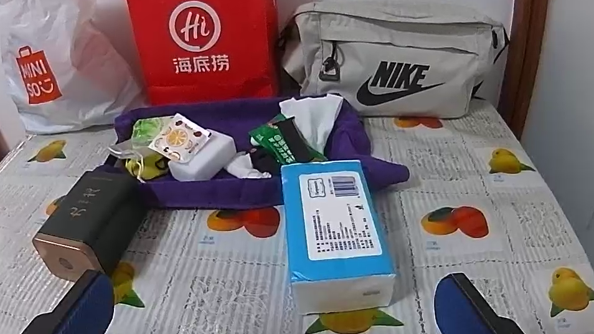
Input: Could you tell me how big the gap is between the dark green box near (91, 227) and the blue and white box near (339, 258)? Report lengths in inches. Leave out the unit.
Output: 6
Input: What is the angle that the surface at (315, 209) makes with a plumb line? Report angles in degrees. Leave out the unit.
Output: 88
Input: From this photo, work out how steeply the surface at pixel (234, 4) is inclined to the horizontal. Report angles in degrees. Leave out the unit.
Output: 88
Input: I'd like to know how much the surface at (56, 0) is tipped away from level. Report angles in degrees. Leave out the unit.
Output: 86
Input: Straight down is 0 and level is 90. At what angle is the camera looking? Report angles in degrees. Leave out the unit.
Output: 54
